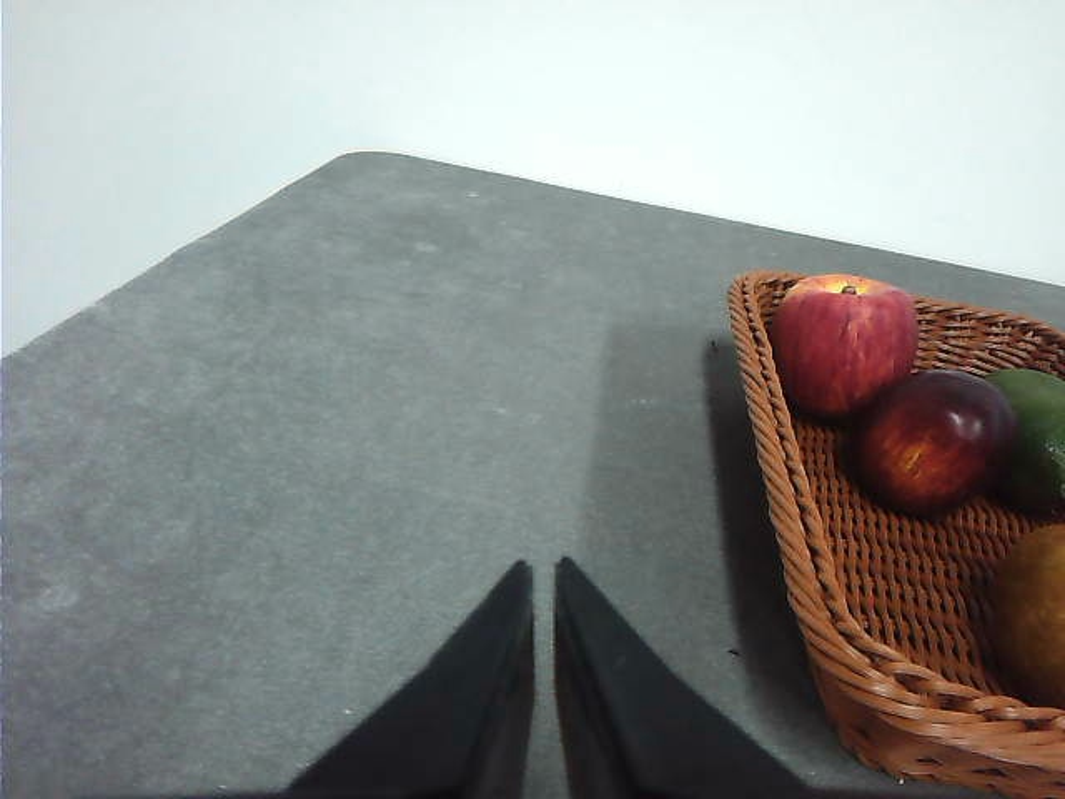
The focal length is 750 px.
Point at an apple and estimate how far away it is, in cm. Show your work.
Position in the image: (844, 328)
Edges: (844, 275), (844, 413)
Size in pixels = 413 - 275 = 138 px
Physical size ≈ 7.0 cm
Distance = focal length · physical size / size in pixels = 750 · 7.0 / 138 = 38.0 cm
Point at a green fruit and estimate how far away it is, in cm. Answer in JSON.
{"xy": [1034, 475], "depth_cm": 33.3}
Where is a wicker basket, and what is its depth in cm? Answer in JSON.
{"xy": [886, 586], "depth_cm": 30.0}
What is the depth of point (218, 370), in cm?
37.1
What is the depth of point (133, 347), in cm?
37.7
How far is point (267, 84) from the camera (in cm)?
68.9
